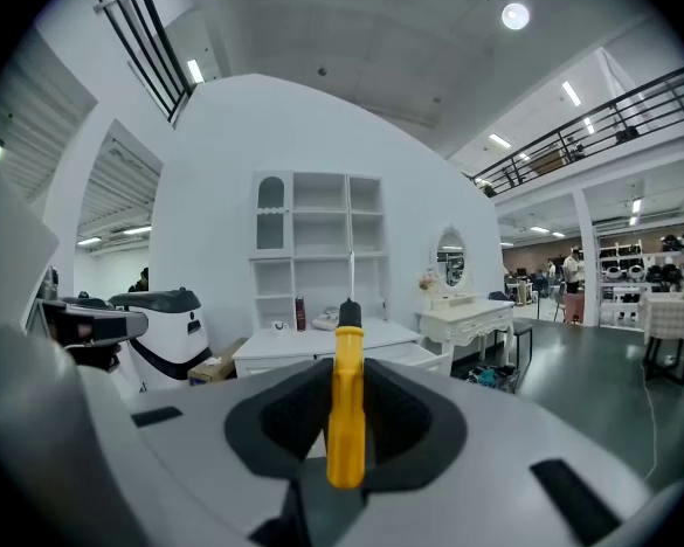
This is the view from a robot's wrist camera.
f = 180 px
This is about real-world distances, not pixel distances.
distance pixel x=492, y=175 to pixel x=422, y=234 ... 450 cm
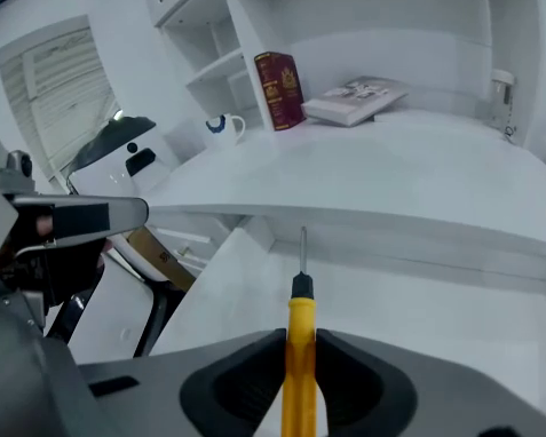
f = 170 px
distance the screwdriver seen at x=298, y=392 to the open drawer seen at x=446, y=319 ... 19 cm
